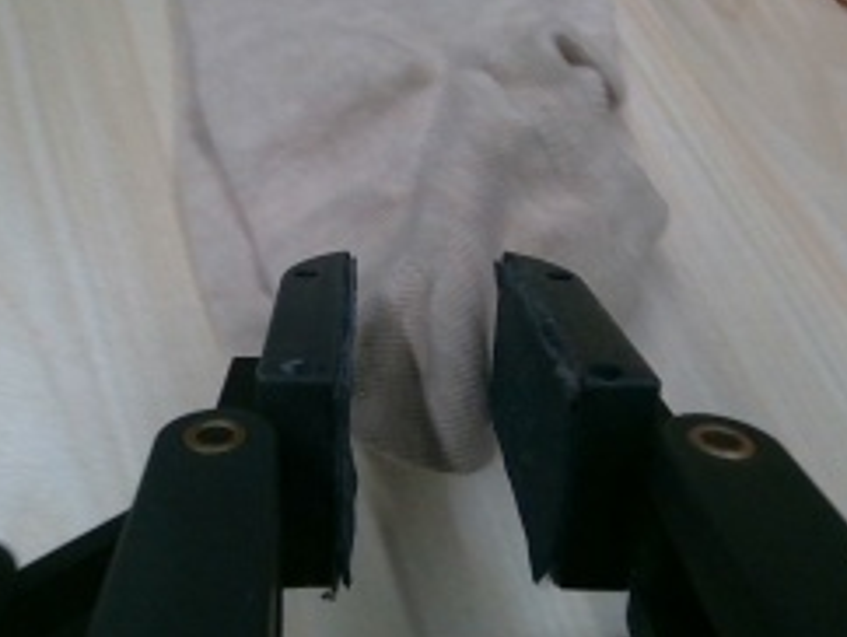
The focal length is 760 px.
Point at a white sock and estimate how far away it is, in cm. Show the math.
Location: (404, 134)
Endpoints: (180, 155), (624, 155)
Apparent size = 624 - 180 = 444 px
True size ≈ 8.8 cm
Depth = focal length × true size / apparent size = 760 × 8.8 / 444 = 15.1 cm
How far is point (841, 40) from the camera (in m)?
0.17
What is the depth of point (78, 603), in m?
0.07
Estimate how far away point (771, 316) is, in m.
0.14
